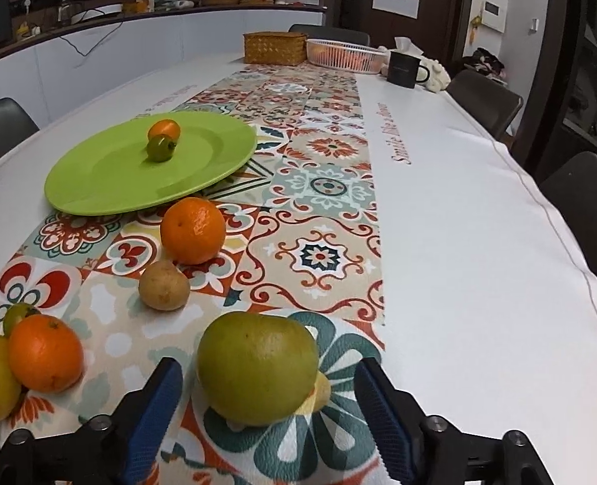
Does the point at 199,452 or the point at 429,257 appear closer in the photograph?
the point at 199,452

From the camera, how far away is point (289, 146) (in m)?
0.328

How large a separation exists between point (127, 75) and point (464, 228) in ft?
5.232

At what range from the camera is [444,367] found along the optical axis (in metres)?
0.148

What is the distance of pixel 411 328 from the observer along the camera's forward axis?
167 mm

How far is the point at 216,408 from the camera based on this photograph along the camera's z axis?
0.341ft

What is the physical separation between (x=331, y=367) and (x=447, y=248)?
0.146m

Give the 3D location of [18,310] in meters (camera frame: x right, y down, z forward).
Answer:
(-0.156, 0.033, 0.115)

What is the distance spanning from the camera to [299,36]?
29.43 inches

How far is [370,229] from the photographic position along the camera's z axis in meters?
0.231

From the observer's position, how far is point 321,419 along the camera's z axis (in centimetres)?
12.3

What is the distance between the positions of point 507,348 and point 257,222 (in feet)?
0.652

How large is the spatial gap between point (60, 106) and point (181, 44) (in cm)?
106.9

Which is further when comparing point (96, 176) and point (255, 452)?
point (96, 176)

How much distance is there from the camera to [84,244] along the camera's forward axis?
0.190 m

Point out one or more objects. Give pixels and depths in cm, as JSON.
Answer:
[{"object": "green fruit", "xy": [257, 367], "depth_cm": 9.8}]

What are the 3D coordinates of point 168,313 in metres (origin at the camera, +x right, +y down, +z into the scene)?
(-0.072, 0.039, 0.157)

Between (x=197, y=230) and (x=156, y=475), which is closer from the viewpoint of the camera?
(x=156, y=475)
